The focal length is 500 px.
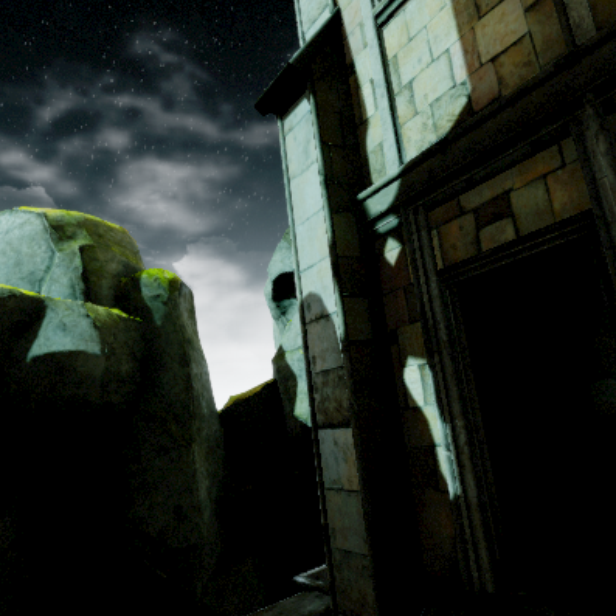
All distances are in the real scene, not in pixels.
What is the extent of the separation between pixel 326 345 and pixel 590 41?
136 inches

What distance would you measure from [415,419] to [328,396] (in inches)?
35.2

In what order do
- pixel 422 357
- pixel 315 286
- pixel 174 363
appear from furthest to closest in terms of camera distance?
pixel 174 363 > pixel 315 286 > pixel 422 357

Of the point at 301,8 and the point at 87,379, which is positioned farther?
the point at 87,379

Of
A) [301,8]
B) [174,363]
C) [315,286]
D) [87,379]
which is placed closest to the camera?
[315,286]

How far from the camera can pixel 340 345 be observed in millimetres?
4877

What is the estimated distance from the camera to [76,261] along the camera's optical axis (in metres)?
8.44

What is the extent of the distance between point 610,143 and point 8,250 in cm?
899

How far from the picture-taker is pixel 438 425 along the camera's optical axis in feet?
14.0

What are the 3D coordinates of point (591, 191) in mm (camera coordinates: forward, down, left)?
(3059, -782, -1916)

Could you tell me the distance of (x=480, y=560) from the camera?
4.01 meters

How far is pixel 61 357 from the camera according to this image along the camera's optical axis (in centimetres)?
727

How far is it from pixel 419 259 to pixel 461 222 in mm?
538

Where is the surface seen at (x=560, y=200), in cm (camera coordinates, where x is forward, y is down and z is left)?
(334, -78, -185)

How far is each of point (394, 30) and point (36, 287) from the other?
6.76m

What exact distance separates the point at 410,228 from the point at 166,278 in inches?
221

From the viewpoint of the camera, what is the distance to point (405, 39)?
4.76 m

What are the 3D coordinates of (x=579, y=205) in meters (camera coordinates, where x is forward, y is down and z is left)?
(3.22, -0.72, -1.92)

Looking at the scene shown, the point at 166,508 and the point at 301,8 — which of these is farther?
the point at 166,508

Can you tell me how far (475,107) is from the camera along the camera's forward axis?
4001 millimetres

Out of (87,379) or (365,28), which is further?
(87,379)

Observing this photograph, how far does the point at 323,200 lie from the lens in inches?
200

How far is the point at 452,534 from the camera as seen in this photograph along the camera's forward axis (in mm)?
4343
